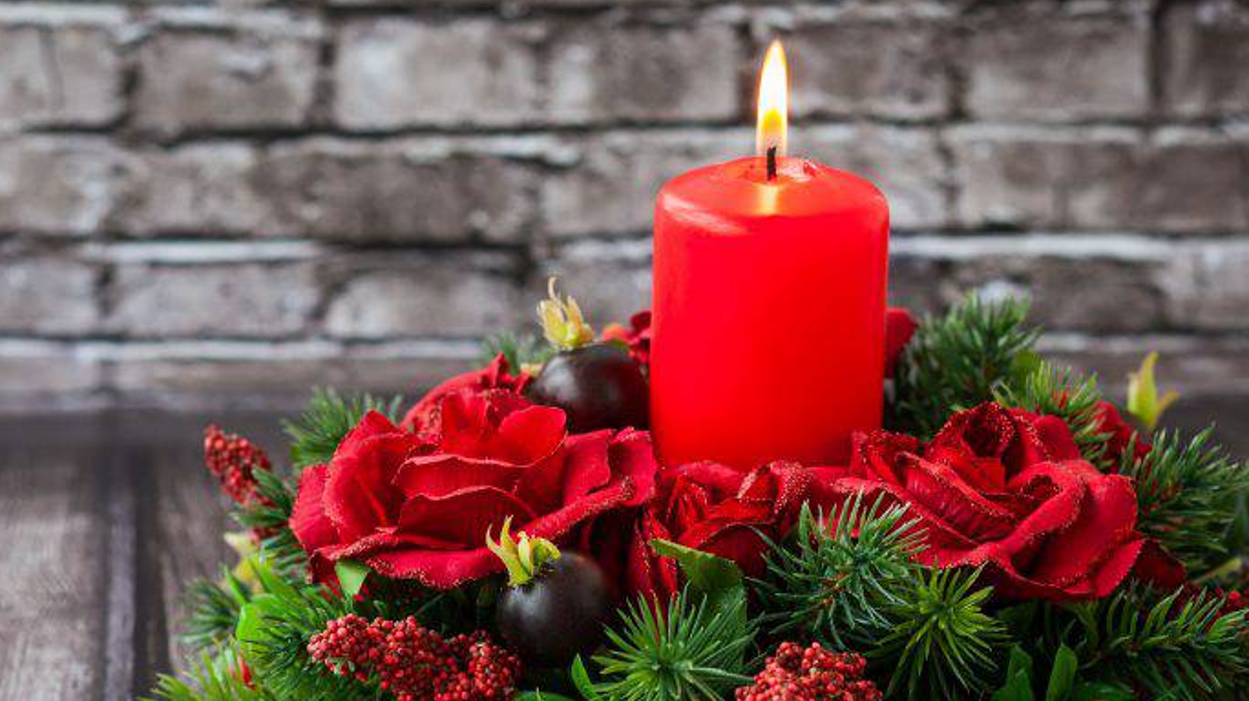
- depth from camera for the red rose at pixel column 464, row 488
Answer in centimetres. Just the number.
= 67.7
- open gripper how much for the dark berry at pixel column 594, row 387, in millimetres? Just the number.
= 33
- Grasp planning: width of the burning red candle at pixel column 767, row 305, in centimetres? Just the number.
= 6.2
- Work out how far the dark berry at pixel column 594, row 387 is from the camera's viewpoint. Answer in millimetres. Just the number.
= 732
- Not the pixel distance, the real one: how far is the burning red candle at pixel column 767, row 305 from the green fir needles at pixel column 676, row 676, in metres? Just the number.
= 0.109
